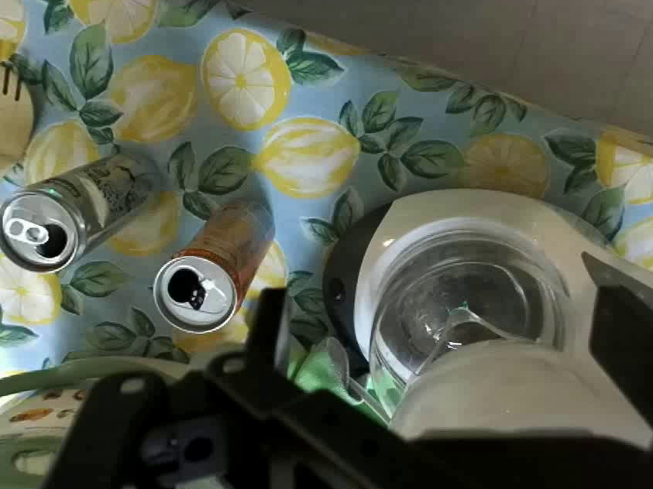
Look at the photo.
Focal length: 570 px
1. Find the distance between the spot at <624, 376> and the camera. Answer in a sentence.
The z-distance from the camera to the spot at <624, 376> is 14.2 cm.
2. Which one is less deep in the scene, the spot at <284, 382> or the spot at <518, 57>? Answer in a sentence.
Of the spot at <284, 382> and the spot at <518, 57>, the camera is closer to the spot at <284, 382>.
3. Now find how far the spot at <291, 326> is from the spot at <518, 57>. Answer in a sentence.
Going straight from the spot at <518, 57> to the spot at <291, 326> covers 93.7 cm.
